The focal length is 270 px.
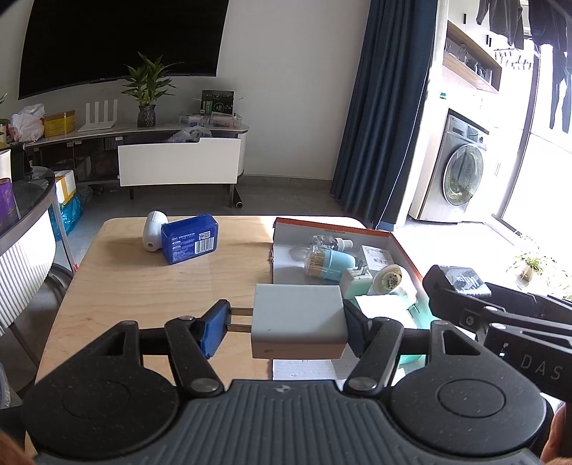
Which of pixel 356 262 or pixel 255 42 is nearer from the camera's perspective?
pixel 356 262

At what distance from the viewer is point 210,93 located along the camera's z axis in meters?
1.354

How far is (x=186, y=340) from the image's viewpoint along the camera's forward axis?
83 mm

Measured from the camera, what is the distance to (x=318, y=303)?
13.7cm

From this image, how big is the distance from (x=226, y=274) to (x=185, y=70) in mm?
1437

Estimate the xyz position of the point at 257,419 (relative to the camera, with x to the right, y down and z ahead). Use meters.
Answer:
(-0.006, 0.037, 0.048)

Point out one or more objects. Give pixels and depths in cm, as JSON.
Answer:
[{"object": "white charger", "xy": [299, 322], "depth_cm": 12.8}, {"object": "table", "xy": [143, 286], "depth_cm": 34.2}, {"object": "blue-capped bottle", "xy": [327, 263], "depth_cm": 39.9}, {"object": "open box", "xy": [290, 256], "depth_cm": 46.3}, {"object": "blue box", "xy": [190, 239], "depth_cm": 39.4}]

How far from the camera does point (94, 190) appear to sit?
1340 millimetres

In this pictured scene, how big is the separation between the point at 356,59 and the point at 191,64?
3.543 ft

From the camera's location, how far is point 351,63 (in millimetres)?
1462

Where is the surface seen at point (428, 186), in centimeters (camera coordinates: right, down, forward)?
(100.3, -41.6, 166.3)

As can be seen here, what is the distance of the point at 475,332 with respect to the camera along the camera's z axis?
10.8 cm

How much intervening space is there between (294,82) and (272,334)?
174.2cm

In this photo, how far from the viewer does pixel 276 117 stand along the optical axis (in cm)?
159.8

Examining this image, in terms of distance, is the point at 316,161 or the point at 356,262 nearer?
the point at 356,262

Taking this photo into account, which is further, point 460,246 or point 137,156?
point 460,246

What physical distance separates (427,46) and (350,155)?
34.53 inches

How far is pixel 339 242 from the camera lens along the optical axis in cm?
47.7
